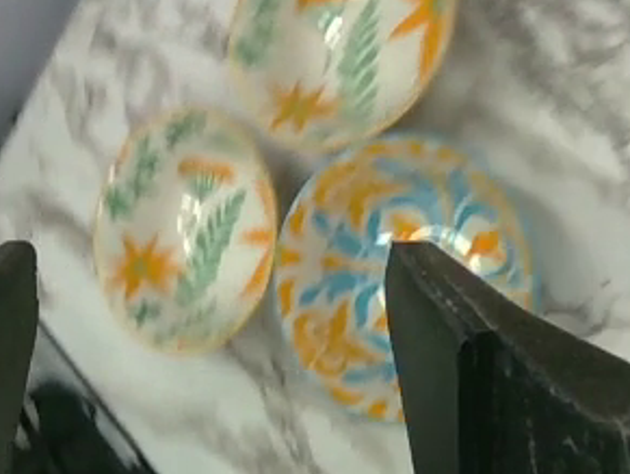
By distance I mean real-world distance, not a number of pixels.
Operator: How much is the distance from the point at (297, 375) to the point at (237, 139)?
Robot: 0.126 m
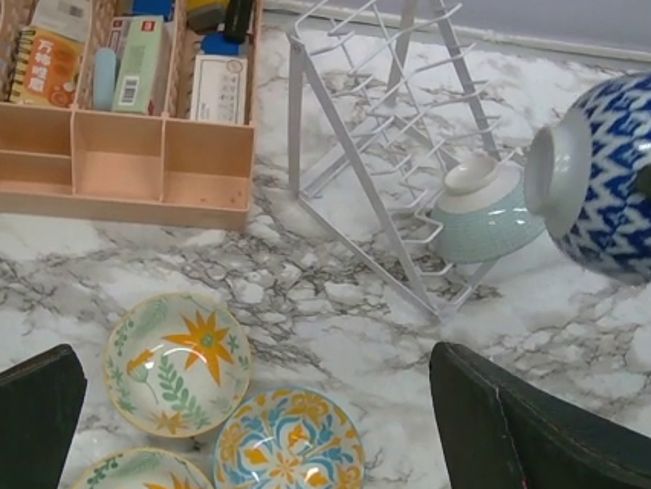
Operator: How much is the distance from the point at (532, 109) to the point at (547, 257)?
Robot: 0.196 m
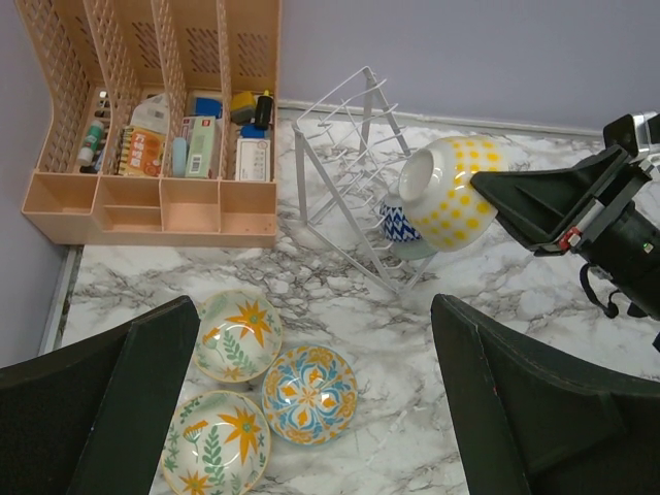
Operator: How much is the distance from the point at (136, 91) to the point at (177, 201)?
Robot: 0.240 m
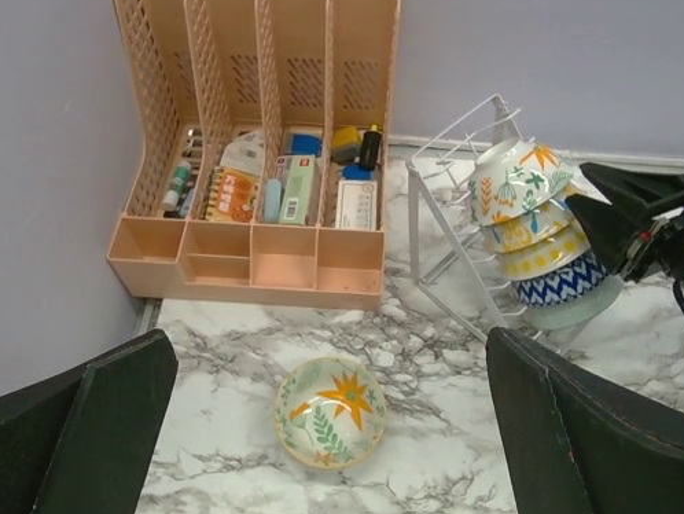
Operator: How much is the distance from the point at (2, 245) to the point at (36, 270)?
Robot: 0.053 m
